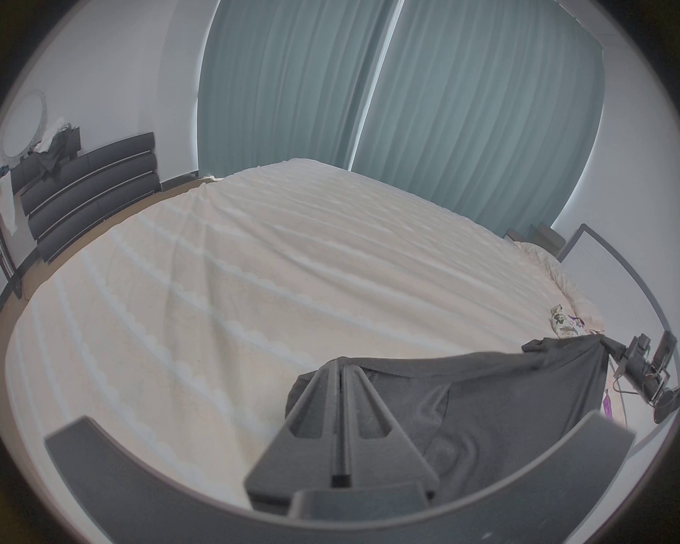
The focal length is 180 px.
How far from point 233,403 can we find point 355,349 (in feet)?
0.466

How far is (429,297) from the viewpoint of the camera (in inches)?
12.18

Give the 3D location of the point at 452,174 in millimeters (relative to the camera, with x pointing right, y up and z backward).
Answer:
(803, 690, -1077)

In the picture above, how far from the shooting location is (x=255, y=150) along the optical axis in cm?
131.1

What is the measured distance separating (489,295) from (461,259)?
14.3cm

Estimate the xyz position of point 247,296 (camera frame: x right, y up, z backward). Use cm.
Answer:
(-12.0, -3.3, -22.3)

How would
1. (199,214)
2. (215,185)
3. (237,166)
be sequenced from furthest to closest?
(237,166)
(215,185)
(199,214)

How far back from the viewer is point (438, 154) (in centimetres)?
103.1

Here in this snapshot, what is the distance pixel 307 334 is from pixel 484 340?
0.989 feet

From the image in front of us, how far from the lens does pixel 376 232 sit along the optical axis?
44.8cm

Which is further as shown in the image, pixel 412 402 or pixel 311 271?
pixel 311 271

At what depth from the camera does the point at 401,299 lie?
0.945 ft

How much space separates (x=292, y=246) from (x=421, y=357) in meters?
0.273

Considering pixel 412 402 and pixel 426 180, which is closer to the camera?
pixel 412 402

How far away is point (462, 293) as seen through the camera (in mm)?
350

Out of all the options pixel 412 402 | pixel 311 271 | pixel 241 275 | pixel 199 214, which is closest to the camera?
pixel 412 402

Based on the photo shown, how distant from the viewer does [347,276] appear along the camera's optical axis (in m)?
0.299

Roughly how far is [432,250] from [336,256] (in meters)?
0.286

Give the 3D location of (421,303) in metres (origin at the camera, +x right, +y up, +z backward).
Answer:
(0.139, -0.054, -0.294)

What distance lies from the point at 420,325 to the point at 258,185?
1.897ft

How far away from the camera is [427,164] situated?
109.3 cm

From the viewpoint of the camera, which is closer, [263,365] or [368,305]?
[263,365]

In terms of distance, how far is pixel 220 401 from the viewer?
0.420 ft
